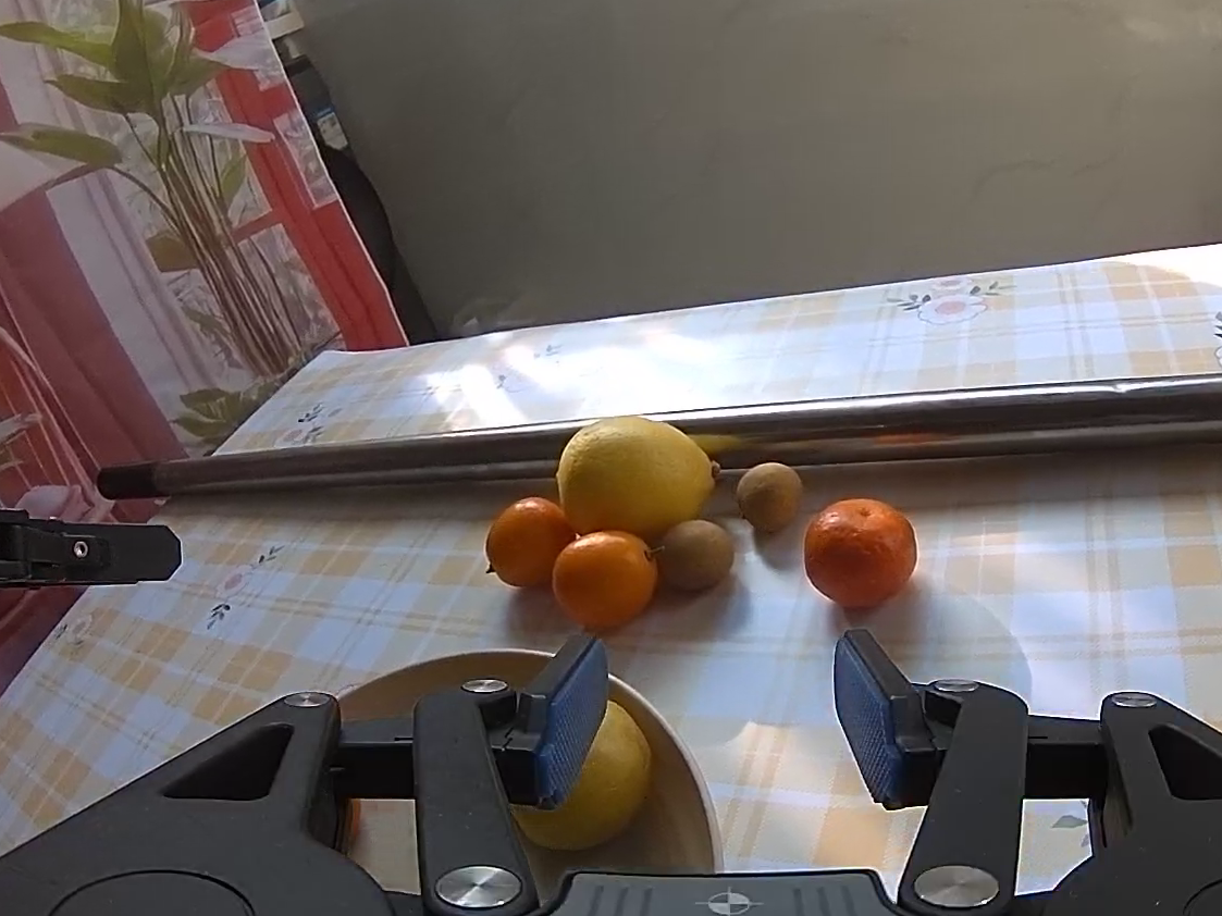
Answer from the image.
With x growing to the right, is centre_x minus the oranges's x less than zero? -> yes
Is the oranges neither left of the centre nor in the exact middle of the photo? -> yes
